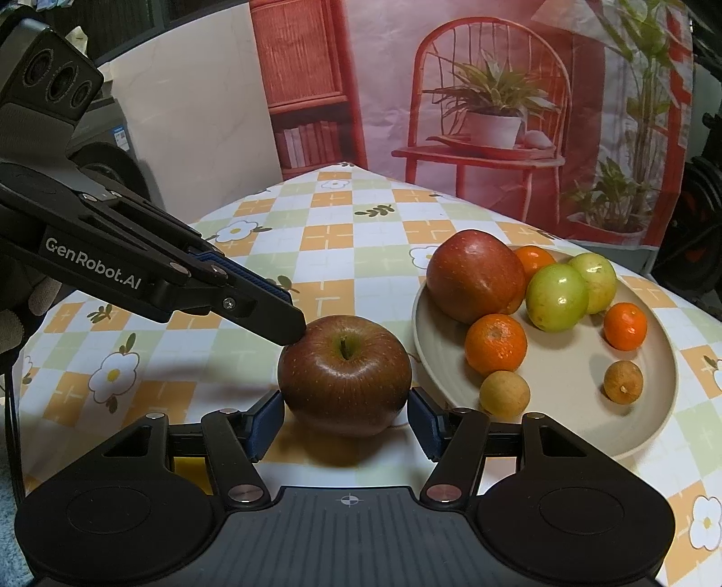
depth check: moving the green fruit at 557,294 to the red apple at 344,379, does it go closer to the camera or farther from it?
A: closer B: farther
A
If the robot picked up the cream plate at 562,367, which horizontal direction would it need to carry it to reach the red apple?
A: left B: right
A
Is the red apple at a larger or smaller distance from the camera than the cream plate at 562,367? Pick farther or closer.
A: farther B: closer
B
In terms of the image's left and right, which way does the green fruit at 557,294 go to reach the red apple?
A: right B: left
B
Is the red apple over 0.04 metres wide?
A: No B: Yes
B
